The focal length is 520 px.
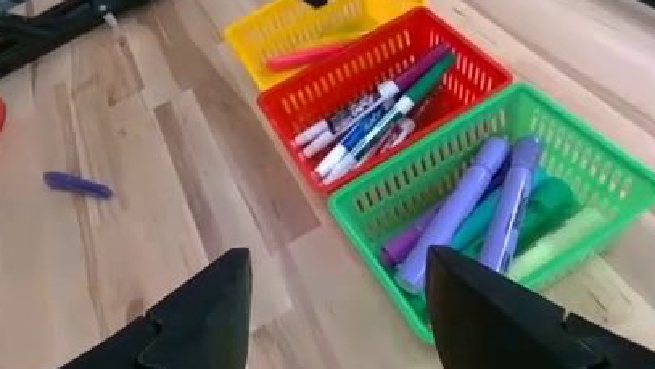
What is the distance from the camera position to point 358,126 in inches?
15.83

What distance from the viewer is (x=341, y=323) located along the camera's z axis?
33.9cm

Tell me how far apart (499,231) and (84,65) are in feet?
1.719

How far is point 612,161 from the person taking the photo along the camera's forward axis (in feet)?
0.988

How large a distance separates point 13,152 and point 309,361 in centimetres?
41.9

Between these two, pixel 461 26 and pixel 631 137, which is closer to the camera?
pixel 631 137

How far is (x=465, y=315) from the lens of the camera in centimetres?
8.7

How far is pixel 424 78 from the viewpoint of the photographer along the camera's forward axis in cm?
39.0

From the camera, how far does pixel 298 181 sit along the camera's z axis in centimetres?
41.7

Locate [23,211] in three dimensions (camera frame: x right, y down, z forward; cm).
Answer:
(-29.1, 2.6, 47.8)

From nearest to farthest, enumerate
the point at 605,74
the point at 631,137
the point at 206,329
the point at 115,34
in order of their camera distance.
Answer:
the point at 206,329 < the point at 631,137 < the point at 605,74 < the point at 115,34

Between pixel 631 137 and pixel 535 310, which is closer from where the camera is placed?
pixel 535 310

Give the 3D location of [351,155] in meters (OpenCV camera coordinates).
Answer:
(0.017, -0.022, 0.390)

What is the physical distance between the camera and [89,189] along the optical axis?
0.467 m

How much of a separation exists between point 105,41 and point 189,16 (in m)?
0.115

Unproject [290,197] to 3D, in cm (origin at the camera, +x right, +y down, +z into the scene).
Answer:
(-3.0, 1.0, 40.9)

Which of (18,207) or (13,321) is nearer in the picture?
(13,321)

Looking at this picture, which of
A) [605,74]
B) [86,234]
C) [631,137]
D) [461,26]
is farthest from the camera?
[461,26]

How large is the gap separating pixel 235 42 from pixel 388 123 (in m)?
0.174

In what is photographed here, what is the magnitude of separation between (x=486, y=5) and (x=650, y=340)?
316mm

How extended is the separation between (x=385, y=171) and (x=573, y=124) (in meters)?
0.113

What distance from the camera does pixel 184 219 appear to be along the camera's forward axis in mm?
423

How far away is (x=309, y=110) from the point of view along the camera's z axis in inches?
16.66
